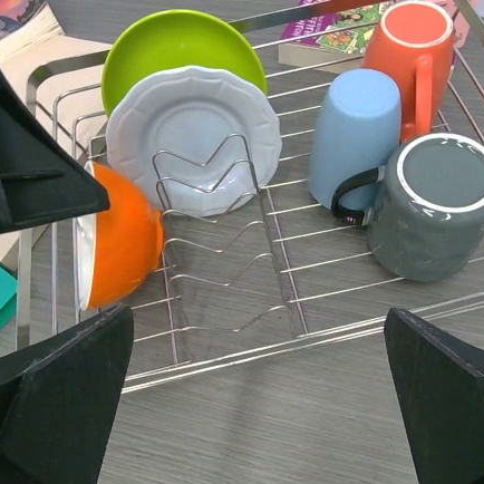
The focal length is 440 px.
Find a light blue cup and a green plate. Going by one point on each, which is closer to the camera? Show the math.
Light blue cup: at (358, 125), depth ~ 30.9 cm
Green plate: at (172, 38), depth ~ 35.5 cm
Depths: 30.9 < 35.5
Closer to the camera: light blue cup
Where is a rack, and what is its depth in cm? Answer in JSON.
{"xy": [264, 279], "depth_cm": 40.3}
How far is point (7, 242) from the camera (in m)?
0.42
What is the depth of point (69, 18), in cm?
59.9
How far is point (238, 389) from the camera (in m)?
0.36
